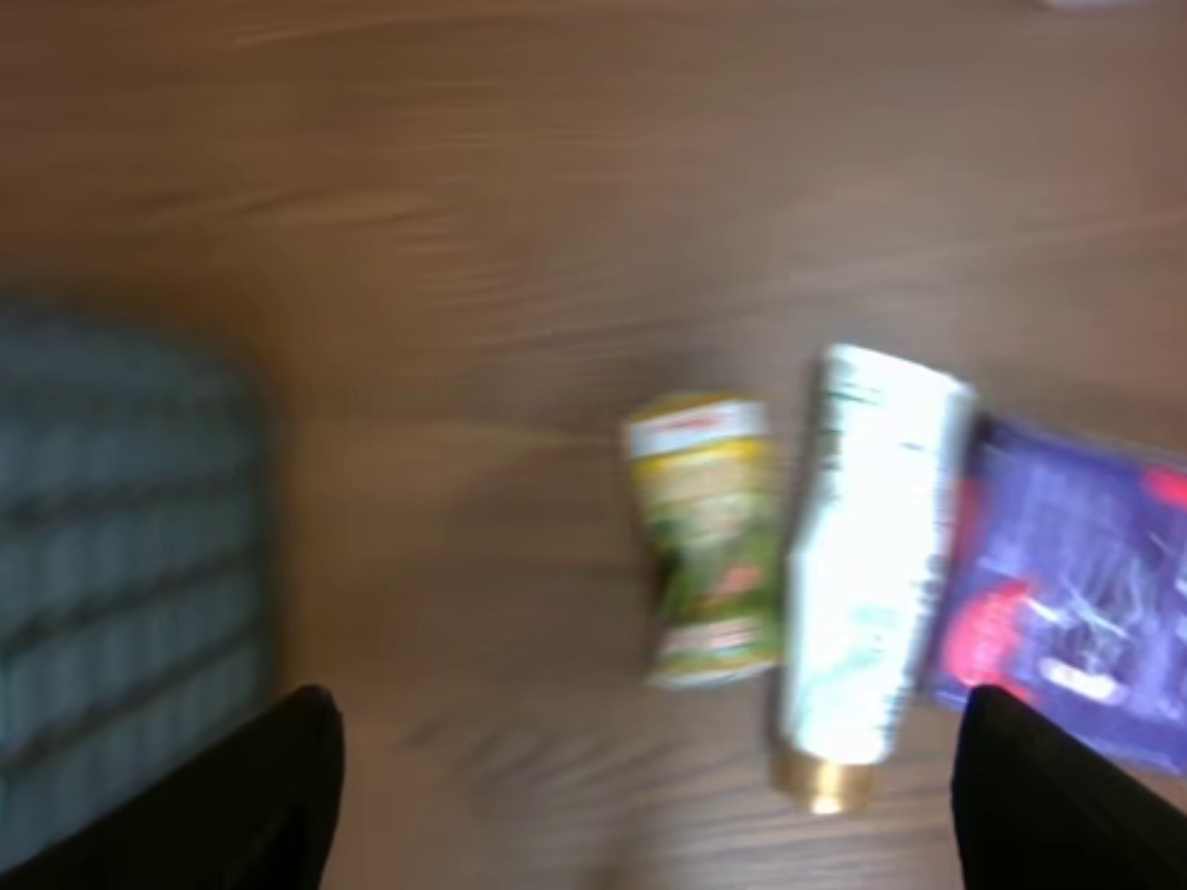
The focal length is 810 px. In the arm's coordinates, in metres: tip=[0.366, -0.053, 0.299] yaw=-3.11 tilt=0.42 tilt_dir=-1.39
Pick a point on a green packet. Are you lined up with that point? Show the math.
Green packet: at (698, 453)
Going straight down, the gripper lands at: (672, 498)
Error right in the image ~ 0.012 m
Error up in the image ~ 0.021 m
Image right, in the arm's axes = (cos(yaw), sin(yaw)) = (cos(-3.11), sin(-3.11)) = (-1.000, -0.032)
Image up, in the arm's axes = (-sin(yaw), cos(yaw)) = (0.032, -1.000)
Move = error right * image right + error up * image up = 0.012 * (-1.000, -0.032) + 0.021 * (0.032, -1.000) = (-0.011, -0.021) m
Target = tip + move = (0.366, -0.053) + (-0.011, -0.021) = (0.355, -0.074) m
Length of the move = sqrt((-0.011)**2 + (-0.021)**2) = 0.024 m
Lined up (within 0.02 m)? 0.024 >= 0.02, so no
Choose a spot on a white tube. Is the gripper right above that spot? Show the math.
White tube: at (869, 552)
Going straight down, the gripper lands at: (672, 498)
Error right in the image ~ 0.090 m
Error up in the image ~ -0.025 m
Image right, in the arm's axes = (cos(yaw), sin(yaw)) = (cos(-3.11), sin(-3.11)) = (-1.000, -0.032)
Image up, in the arm's axes = (-sin(yaw), cos(yaw)) = (0.032, -1.000)
Move = error right * image right + error up * image up = 0.090 * (-1.000, -0.032) + (-0.025) * (0.032, -1.000) = (-0.091, 0.022) m
Target = tip + move = (0.366, -0.053) + (-0.091, 0.022) = (0.275, -0.031) m
Length of the move = sqrt((-0.091)**2 + 0.022**2) = 0.094 m
Lined up (within 0.02 m)? 0.094 >= 0.02, so no
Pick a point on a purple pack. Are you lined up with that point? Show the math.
Purple pack: at (1111, 540)
Going straight down, the gripper lands at: (672, 498)
Error right in the image ~ 0.187 m
Error up in the image ~ -0.014 m
Image right, in the arm's axes = (cos(yaw), sin(yaw)) = (cos(-3.11), sin(-3.11)) = (-1.000, -0.032)
Image up, in the arm's axes = (-sin(yaw), cos(yaw)) = (0.032, -1.000)
Move = error right * image right + error up * image up = 0.187 * (-1.000, -0.032) + (-0.014) * (0.032, -1.000) = (-0.187, 0.008) m
Target = tip + move = (0.366, -0.053) + (-0.187, 0.008) = (0.179, -0.045) m
Length of the move = sqrt((-0.187)**2 + 0.008**2) = 0.187 m
Lined up (within 0.02 m)? 0.187 >= 0.02, so no
